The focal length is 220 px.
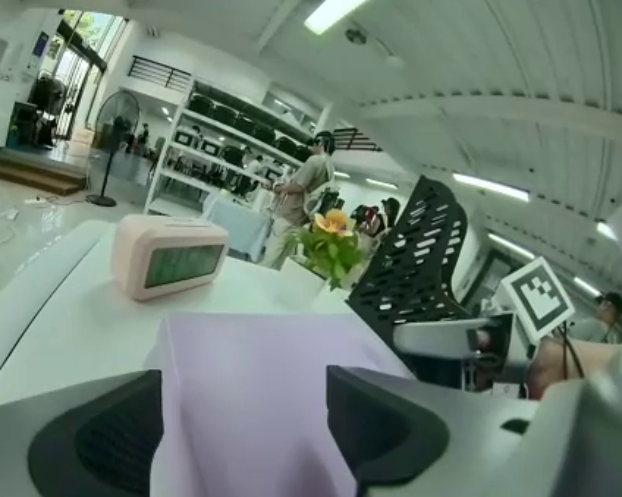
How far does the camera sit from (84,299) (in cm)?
12.3

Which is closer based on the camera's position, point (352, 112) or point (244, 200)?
point (244, 200)

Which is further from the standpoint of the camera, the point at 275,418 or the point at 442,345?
the point at 442,345

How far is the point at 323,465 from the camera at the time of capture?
0.293ft

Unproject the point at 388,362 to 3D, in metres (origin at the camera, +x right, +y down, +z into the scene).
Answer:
(0.085, 0.117, 0.219)

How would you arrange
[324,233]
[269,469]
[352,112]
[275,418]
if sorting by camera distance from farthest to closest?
[352,112]
[324,233]
[275,418]
[269,469]

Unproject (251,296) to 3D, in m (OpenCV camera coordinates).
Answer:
(-0.081, 0.068, 0.294)

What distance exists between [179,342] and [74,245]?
0.216 m

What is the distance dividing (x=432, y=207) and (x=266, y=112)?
2.807 metres

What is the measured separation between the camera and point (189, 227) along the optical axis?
0.201m

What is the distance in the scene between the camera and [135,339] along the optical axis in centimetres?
12.7

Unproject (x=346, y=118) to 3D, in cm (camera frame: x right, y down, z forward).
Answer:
(68.0, -216.7, 355.1)

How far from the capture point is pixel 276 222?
2.007m

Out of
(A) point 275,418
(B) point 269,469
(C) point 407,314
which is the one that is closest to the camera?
(B) point 269,469

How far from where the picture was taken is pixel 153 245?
0.155m

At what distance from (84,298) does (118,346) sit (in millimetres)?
66

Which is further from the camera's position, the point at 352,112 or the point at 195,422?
the point at 352,112

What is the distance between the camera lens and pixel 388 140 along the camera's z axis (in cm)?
407.2

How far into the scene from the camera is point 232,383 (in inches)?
4.26

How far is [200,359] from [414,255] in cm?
40.0

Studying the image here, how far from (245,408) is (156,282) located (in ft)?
0.485

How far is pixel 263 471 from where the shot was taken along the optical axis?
2.88 inches

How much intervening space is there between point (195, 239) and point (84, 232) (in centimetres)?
18.5
